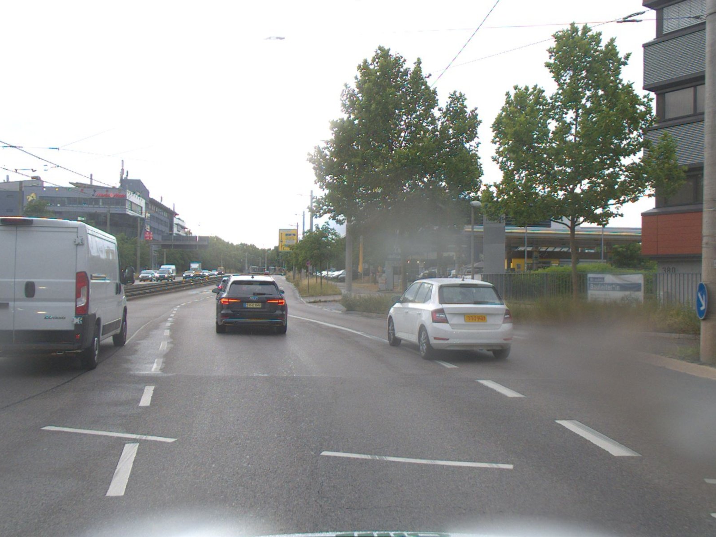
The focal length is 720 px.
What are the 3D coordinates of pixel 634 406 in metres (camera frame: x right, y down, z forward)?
(3.33, 1.58, 8.71)

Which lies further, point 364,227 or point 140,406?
point 364,227

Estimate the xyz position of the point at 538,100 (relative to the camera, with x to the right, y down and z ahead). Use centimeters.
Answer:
(559, -496, 2242)

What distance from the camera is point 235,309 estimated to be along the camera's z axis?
17.1 metres

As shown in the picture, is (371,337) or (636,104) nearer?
(371,337)

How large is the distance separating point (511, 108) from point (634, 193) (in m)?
4.14

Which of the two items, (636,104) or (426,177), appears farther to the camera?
(426,177)

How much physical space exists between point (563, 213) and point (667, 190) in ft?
9.91

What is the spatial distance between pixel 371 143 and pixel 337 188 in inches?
89.2

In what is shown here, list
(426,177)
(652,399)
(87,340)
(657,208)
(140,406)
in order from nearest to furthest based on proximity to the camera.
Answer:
1. (140,406)
2. (652,399)
3. (87,340)
4. (426,177)
5. (657,208)

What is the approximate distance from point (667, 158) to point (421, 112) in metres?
11.6

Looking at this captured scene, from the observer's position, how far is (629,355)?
1393 cm

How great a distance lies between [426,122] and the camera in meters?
30.2

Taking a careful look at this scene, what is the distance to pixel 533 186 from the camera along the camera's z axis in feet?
72.4

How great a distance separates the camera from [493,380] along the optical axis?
1067 cm

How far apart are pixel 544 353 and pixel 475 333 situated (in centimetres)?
262

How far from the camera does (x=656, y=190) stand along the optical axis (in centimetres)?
2165

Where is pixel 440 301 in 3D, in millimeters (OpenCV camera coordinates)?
(1468, 572, 12960)

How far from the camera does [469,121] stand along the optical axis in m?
29.2

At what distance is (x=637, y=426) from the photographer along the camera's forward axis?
7509mm

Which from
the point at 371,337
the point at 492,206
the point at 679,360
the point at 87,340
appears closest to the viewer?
the point at 87,340

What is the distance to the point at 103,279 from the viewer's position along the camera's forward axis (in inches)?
464

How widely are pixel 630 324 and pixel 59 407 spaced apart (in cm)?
1550
